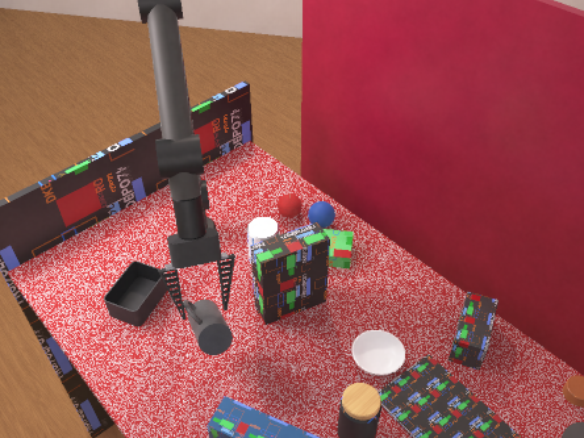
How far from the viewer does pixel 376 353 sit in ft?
4.07

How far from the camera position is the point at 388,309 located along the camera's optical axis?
1.33 metres

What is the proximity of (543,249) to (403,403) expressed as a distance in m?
0.54

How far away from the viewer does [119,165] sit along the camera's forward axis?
4.836 feet

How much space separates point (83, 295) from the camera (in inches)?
53.27

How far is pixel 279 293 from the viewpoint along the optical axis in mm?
1242

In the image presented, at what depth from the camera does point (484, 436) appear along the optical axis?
1107 millimetres

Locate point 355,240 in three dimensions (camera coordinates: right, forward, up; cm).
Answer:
(15.4, 147.7, -5.2)

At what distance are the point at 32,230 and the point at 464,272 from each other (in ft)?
3.71

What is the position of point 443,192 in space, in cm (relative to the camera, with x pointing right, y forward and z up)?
(39.0, 158.9, 6.6)

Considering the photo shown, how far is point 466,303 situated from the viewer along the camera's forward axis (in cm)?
124.9

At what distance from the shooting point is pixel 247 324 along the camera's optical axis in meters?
1.30

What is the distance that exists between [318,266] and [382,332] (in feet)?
0.62
